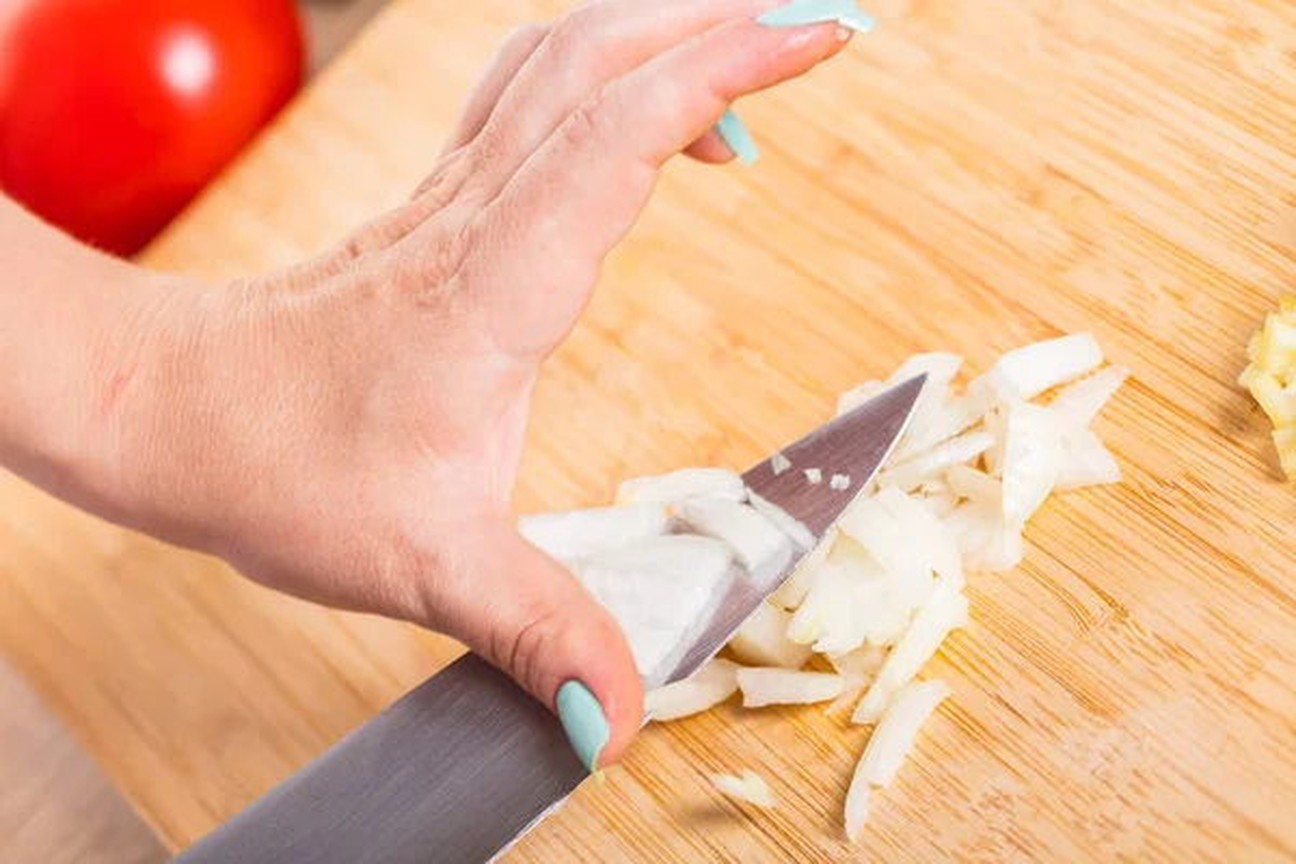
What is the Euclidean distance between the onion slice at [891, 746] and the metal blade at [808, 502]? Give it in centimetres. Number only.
4.7
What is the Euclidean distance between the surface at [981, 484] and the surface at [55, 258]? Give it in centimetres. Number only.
17.8
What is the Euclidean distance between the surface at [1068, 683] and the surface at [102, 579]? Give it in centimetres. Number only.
20.1
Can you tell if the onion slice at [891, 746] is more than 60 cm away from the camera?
No
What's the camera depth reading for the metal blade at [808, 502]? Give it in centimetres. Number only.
36.9
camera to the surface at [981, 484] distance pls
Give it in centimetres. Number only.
37.6
